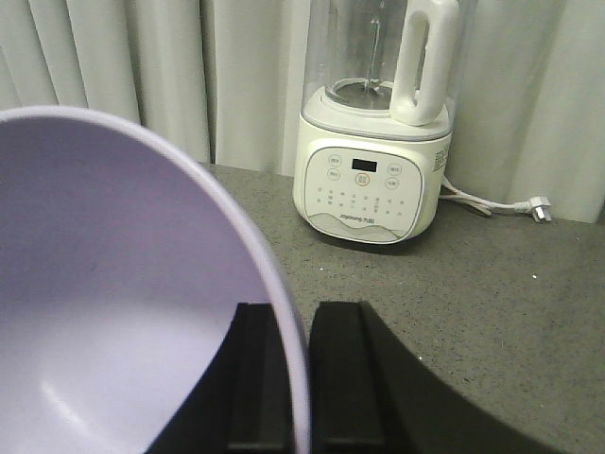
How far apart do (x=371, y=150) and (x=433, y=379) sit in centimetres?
49.3

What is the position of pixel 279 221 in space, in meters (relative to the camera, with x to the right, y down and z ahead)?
(-0.035, 0.016, 0.695)

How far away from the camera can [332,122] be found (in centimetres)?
57.6

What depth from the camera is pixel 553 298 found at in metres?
0.578

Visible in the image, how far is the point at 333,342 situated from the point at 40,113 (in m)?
0.086

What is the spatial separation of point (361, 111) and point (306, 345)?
1.734 feet

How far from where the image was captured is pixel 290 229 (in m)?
0.677

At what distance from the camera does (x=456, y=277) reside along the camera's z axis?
602 mm

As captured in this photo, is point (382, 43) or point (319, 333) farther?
point (382, 43)

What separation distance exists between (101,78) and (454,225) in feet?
2.080

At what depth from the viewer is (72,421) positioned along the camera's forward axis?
15.5 cm

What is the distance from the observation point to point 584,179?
703mm

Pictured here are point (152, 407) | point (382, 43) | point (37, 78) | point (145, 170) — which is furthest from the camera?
point (37, 78)

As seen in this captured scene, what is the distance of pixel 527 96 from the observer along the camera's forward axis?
682 mm

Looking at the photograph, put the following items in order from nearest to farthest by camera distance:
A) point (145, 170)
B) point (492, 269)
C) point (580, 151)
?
point (145, 170), point (492, 269), point (580, 151)

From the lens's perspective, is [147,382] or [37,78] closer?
[147,382]

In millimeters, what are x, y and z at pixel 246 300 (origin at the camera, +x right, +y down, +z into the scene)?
(-17, 27, 140)

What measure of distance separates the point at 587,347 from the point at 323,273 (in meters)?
0.301

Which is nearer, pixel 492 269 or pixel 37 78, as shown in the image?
pixel 492 269

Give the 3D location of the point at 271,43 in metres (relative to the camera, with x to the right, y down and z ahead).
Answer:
(-0.049, -0.261, 0.736)

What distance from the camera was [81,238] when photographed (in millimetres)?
151

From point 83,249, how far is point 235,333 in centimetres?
8.1

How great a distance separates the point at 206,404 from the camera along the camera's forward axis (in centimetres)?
7.6
